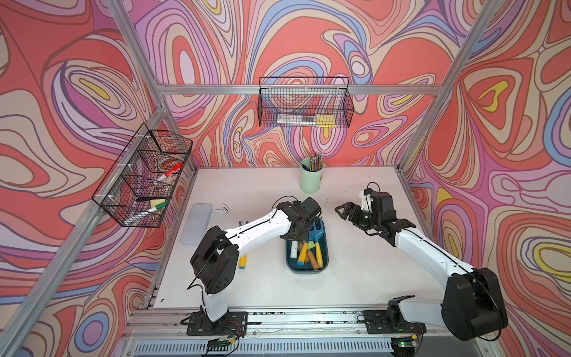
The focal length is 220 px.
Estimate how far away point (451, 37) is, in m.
0.793
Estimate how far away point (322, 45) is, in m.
0.819
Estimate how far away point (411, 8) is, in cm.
73.5
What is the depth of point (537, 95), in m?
0.578
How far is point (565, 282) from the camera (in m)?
0.526
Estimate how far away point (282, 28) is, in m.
0.777
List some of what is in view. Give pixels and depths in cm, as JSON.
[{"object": "green circuit board", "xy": [221, 343], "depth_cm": 71.7}, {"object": "yellow item in basket", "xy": [329, 118], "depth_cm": 92.6}, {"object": "pens in cup", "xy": [315, 162], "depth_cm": 102.9}, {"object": "black wire side basket", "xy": [135, 192], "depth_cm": 75.3}, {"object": "aluminium front rail", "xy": [307, 333], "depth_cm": 73.7}, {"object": "black wire back basket", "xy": [306, 101], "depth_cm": 98.9}]
